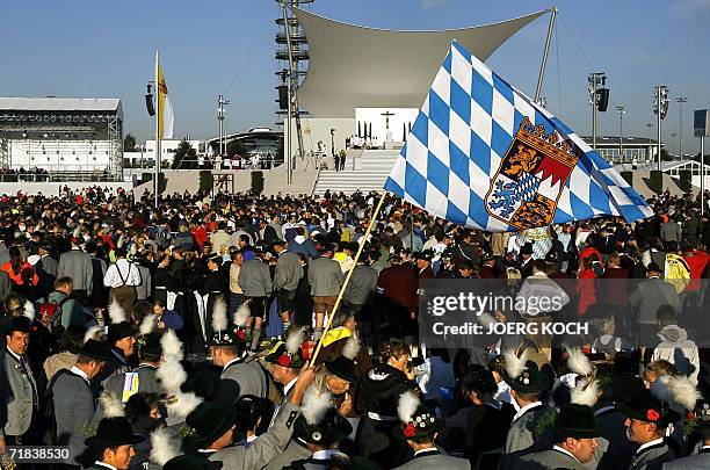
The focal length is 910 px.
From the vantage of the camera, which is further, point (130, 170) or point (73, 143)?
point (130, 170)

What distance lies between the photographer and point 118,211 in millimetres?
19000

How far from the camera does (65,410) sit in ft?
16.1

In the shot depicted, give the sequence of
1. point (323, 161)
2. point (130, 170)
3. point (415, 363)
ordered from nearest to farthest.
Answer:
point (415, 363), point (323, 161), point (130, 170)

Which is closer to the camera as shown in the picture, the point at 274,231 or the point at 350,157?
the point at 274,231

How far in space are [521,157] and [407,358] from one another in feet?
5.50

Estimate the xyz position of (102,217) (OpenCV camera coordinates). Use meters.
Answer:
(-4.51, -0.31, 16.17)

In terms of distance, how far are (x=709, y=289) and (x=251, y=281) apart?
482 cm

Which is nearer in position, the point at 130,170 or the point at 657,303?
the point at 657,303

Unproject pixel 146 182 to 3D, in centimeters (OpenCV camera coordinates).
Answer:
(-822, -206, 3572)

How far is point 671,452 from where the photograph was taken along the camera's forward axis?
3.88 m

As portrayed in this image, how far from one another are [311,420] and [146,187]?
32.1 metres

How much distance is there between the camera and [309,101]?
56438 millimetres

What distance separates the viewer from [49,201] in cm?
2261

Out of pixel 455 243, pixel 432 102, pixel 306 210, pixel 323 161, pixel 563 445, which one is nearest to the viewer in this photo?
pixel 563 445

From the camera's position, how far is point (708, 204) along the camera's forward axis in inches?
908

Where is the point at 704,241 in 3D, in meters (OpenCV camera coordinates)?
(5.73, 0.11, 14.82)

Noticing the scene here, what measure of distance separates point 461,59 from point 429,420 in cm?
319

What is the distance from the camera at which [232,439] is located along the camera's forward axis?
400 centimetres

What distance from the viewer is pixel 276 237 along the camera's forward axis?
13977 millimetres

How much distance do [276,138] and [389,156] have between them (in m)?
43.2

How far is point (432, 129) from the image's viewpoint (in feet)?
20.1

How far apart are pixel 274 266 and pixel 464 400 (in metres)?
5.81
